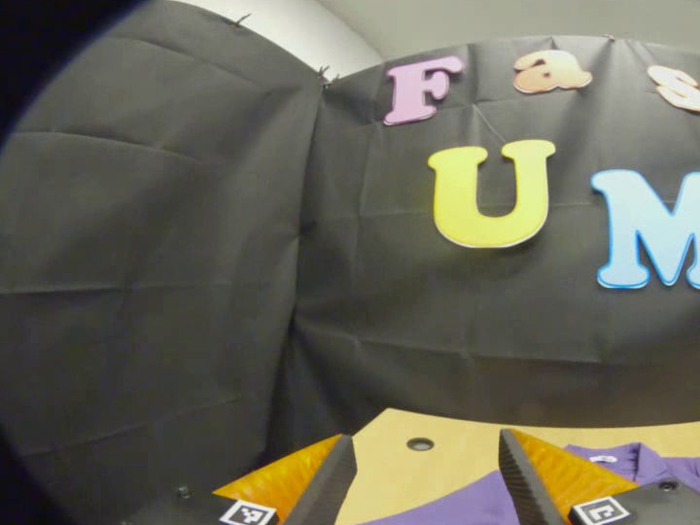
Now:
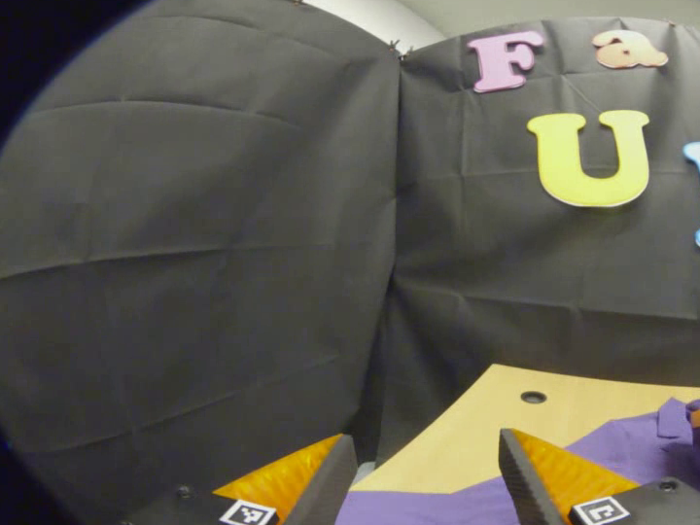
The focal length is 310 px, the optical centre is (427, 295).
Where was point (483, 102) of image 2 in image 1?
[389, 136]
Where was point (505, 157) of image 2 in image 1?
[402, 195]
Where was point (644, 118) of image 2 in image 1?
[550, 147]
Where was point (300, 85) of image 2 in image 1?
[213, 119]
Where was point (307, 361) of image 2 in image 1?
[206, 401]
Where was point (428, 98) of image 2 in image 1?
[339, 131]
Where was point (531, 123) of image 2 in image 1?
[432, 159]
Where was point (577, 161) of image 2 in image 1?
[474, 199]
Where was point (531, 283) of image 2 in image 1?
[421, 327]
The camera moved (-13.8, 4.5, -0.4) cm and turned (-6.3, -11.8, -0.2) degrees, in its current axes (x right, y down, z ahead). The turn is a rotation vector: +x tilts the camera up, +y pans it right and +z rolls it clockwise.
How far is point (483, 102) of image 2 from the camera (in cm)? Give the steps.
In image 1: (389, 136)
Lens distortion: too large to triangulate
Estimated depth ≈ 91.0 cm
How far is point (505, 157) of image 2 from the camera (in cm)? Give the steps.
In image 1: (402, 195)
Lens distortion: too large to triangulate
Estimated depth ≈ 89.1 cm
